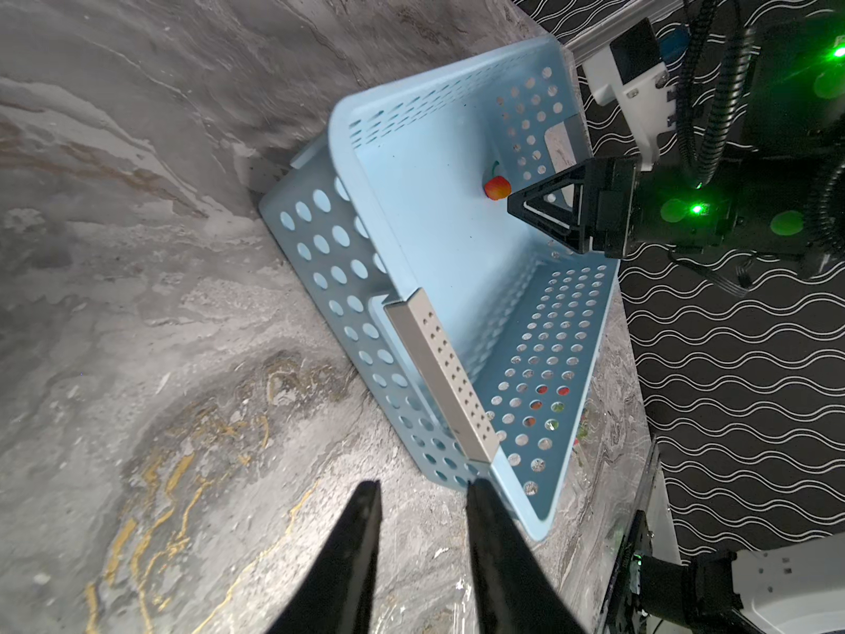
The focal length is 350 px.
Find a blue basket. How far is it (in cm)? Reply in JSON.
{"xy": [381, 216], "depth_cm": 12.5}
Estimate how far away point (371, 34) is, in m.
0.252
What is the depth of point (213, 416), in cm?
15.1
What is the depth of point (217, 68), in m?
0.169
